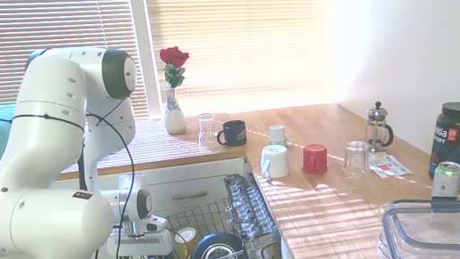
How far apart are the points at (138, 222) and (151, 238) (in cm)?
7.0
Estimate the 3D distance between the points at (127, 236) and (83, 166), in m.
0.282
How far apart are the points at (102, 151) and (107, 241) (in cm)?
35.8
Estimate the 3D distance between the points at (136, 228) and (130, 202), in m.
0.131
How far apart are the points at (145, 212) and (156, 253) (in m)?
0.173
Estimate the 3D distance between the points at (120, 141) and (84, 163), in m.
0.113
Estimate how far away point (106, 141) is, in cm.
85.1
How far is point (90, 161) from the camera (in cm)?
87.7
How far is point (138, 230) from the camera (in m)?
1.044
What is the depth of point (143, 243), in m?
1.070
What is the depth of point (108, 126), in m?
0.833
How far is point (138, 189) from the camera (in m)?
0.977
